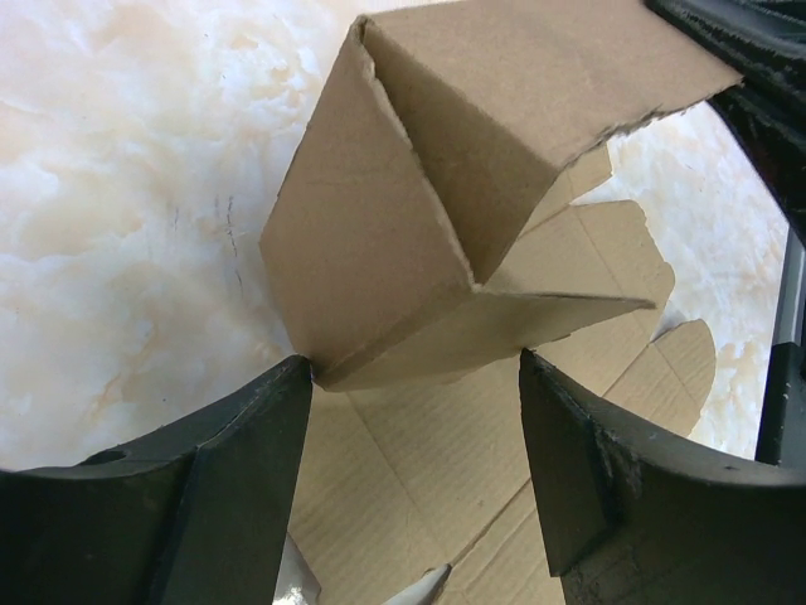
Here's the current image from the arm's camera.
* **sideways offset of the cardboard at pixel 457,107 from fingertips:** Right: 0.7 centimeters
